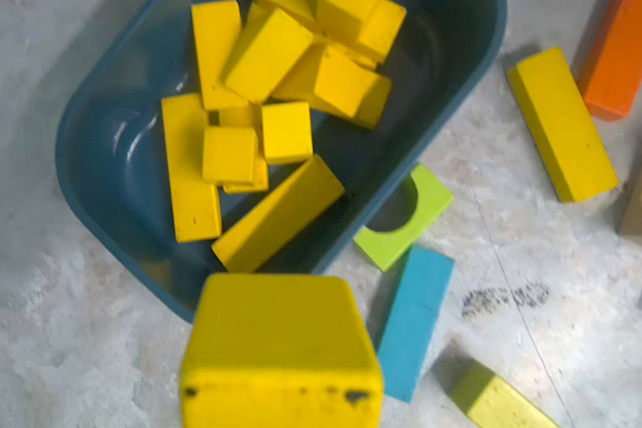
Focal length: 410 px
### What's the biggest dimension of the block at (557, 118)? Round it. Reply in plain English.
9 centimetres.

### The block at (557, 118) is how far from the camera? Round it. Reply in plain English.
Its depth is about 26 centimetres.

